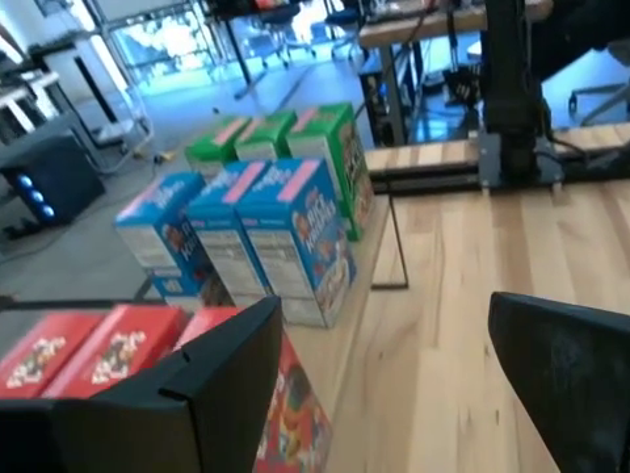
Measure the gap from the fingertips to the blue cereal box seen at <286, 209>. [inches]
7.3
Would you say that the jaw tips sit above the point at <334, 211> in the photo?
No.
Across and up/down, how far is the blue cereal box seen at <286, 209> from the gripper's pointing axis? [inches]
left by 2.0 / down by 0.9
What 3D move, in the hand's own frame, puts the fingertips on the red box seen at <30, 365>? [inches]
left by 6.6 / down by 3.0 / forward by 3.1
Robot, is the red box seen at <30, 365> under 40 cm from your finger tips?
Yes.
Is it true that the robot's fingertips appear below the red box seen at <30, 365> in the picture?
No.
